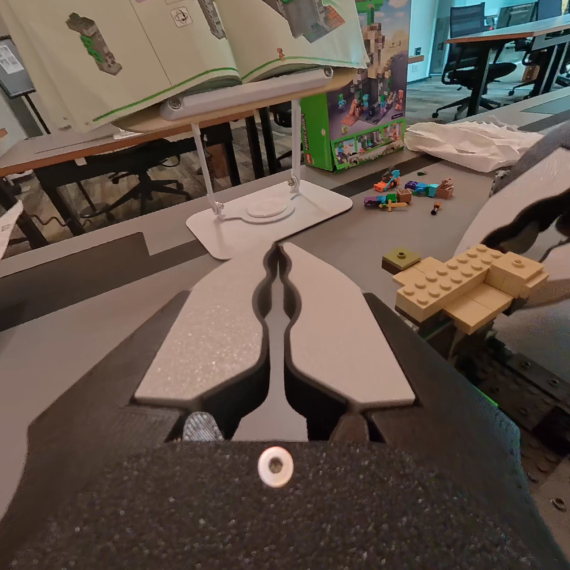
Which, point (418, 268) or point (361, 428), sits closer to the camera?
point (361, 428)

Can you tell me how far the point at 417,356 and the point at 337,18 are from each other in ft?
1.441

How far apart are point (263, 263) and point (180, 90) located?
262 millimetres

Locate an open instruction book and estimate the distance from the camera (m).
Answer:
(159, 13), 0.256 m

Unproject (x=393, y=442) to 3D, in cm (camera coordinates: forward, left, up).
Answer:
(5.9, -2.1, -3.0)

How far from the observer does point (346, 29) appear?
0.349m

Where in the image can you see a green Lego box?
[365, 88]

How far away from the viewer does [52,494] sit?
0.165ft

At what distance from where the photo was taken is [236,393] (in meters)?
0.069

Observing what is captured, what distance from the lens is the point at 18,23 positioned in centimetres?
23.7

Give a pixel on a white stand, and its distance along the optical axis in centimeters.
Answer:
(268, 215), 41.7 centimeters

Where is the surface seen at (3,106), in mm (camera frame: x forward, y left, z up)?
(3328, 3398, 2165)

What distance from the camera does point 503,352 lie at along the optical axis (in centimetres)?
21.4

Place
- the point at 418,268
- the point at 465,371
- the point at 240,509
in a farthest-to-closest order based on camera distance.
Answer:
the point at 465,371 → the point at 418,268 → the point at 240,509

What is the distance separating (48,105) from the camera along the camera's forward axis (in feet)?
0.847

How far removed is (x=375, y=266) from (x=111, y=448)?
296 mm

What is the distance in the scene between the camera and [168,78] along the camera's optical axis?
0.267 metres

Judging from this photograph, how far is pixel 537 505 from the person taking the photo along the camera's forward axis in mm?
156

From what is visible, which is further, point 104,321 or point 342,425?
point 104,321

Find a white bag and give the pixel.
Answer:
(467, 140)
